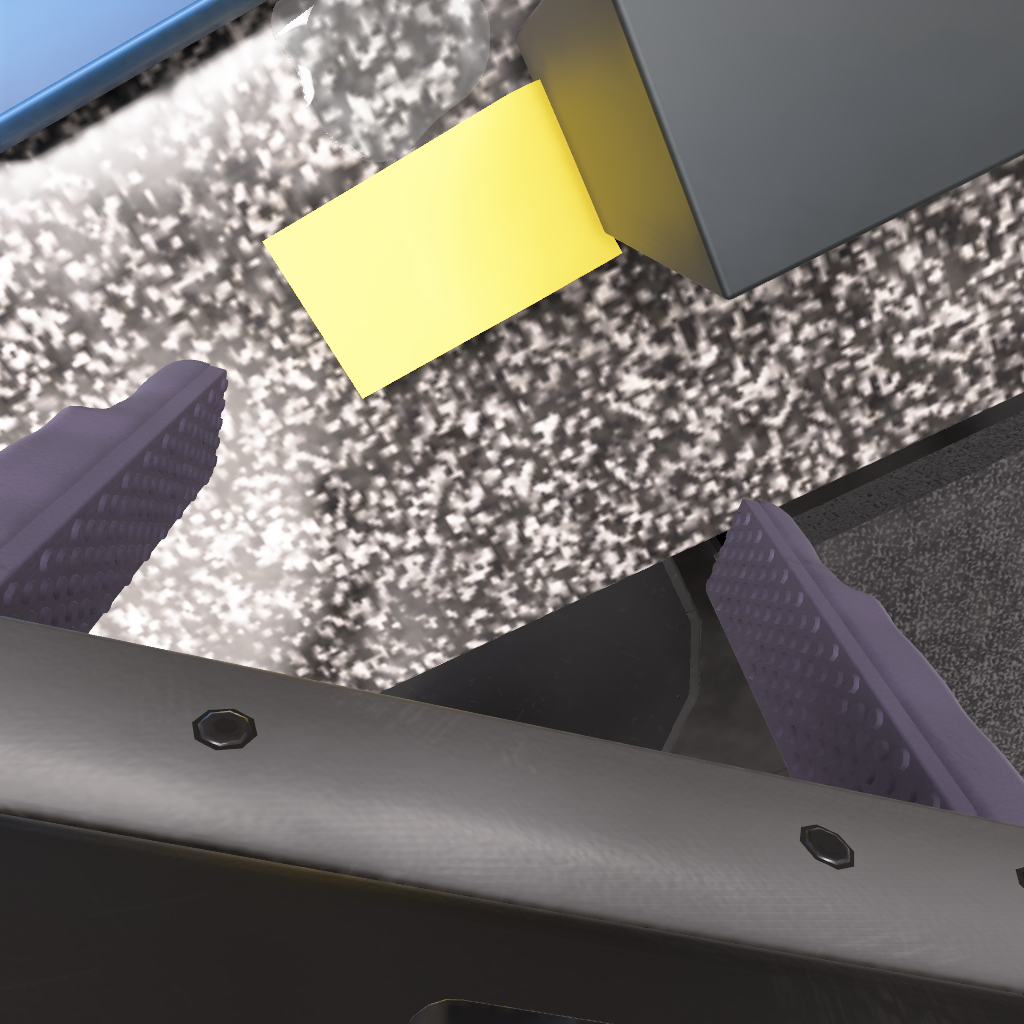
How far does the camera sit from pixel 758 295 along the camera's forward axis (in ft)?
1.403

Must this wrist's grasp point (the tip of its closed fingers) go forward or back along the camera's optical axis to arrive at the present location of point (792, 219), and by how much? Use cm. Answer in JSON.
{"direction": "forward", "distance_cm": 3.3}

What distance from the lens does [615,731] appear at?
3.894ft

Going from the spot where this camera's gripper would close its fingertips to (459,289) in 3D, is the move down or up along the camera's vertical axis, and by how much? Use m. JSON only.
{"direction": "up", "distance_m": 0.094}

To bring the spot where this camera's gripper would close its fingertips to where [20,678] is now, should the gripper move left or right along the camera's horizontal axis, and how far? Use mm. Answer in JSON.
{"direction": "left", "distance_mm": 31}

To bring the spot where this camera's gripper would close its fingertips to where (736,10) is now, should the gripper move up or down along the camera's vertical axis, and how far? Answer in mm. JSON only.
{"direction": "up", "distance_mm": 110}

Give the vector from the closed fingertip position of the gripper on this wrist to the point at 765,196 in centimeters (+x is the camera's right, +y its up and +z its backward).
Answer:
(7.0, 7.3, -3.0)

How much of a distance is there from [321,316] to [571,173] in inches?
4.96

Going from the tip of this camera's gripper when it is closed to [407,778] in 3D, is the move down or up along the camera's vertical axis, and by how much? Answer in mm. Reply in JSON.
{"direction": "down", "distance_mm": 26}

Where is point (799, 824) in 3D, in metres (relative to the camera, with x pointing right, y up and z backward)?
(0.025, -0.027, -0.074)

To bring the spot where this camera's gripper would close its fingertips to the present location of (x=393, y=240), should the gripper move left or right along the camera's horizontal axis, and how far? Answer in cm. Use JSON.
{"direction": "left", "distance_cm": 4.5}

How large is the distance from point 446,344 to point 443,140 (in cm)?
8.6

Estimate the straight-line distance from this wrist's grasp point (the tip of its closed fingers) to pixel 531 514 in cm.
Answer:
28.0

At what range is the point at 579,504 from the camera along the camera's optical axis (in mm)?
465

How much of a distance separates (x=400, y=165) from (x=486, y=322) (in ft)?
0.247

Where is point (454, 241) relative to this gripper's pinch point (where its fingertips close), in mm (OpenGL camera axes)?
(-19, 113, -191)

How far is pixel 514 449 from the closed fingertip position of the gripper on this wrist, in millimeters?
265

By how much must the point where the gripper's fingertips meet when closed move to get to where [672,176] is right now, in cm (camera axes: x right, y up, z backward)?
(4.7, 8.0, -3.3)

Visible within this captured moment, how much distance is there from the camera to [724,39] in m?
0.201

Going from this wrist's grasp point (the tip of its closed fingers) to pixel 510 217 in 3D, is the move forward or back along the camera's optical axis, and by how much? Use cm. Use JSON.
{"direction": "forward", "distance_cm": 18.9}
